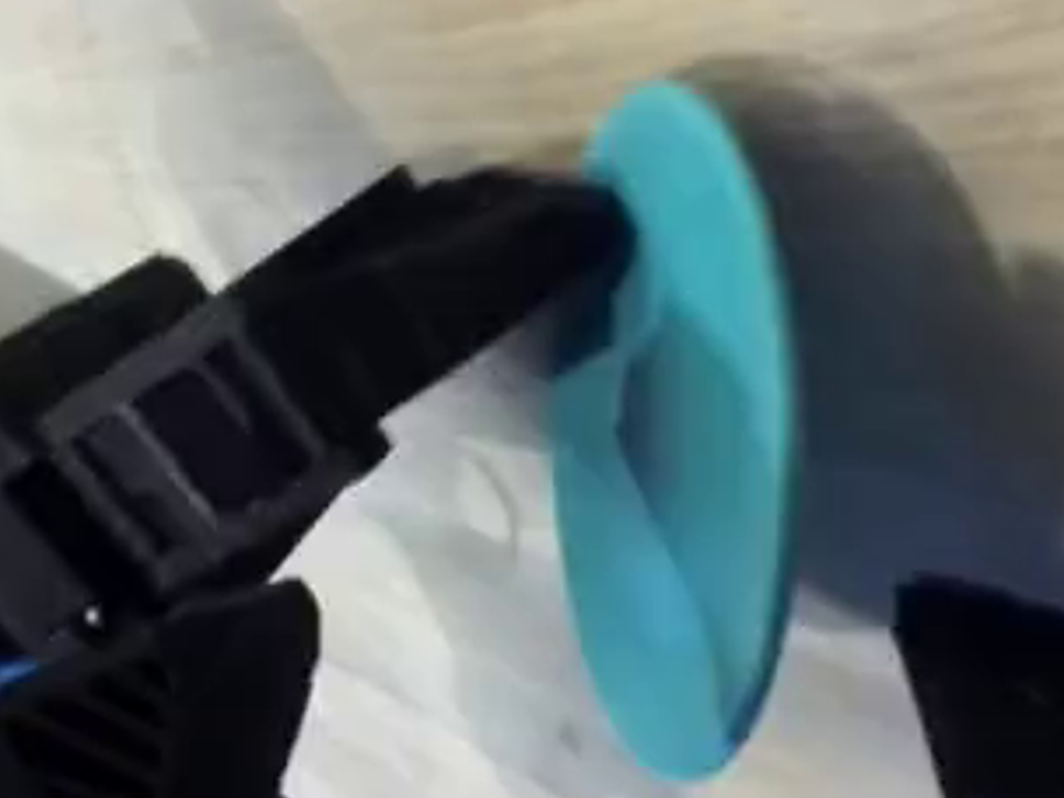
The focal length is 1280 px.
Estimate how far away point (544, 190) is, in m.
0.226
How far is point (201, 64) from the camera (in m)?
0.356
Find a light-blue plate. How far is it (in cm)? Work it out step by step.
Location: (677, 393)
Opposite edges: (675, 85), (675, 775)
Span in pixels = 775 - 85 = 690 px
Actual span ~ 11.0 cm
Distance = focal length * actual span / span in pixels = 1280 * 11.0 / 690 = 20.4 cm
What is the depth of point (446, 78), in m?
0.267
